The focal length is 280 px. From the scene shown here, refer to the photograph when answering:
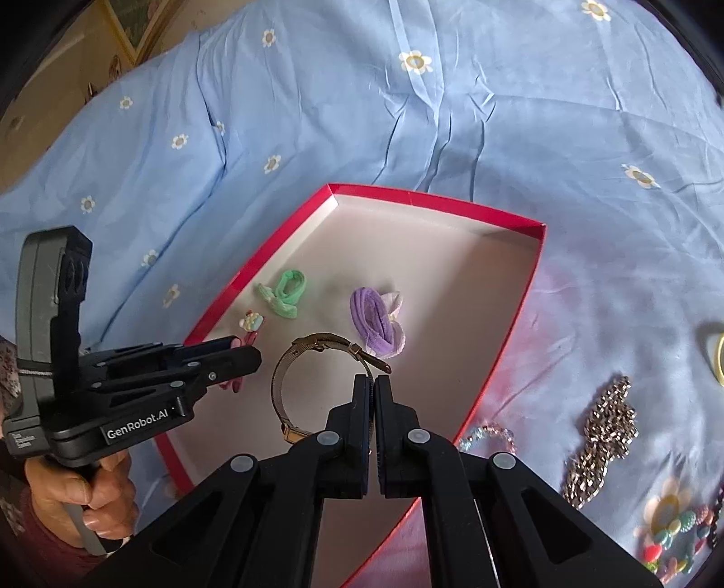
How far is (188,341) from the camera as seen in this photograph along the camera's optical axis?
0.669 ft

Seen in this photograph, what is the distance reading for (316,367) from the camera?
0.183 metres

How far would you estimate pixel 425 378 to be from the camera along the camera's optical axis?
15.4 cm

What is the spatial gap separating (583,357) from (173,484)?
12.29 inches

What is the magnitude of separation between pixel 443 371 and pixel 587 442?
9.6 centimetres

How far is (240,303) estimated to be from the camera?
23.4cm

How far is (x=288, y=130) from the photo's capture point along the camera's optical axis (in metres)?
0.443

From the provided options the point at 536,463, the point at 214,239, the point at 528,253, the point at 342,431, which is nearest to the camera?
the point at 342,431

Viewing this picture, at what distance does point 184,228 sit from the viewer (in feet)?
1.677

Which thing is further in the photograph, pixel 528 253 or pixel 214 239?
pixel 214 239

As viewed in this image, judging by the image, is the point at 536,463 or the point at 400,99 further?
the point at 400,99

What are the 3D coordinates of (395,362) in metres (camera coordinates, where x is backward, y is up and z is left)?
(-0.166, -0.032, -0.017)

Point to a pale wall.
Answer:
(45, 90)

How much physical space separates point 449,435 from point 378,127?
0.404 meters

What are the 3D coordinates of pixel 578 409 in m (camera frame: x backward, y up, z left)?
(-0.112, -0.054, -0.115)

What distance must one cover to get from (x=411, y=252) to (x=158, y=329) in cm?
37.0

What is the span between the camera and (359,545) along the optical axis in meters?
0.108

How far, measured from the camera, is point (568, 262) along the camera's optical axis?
6.49 inches
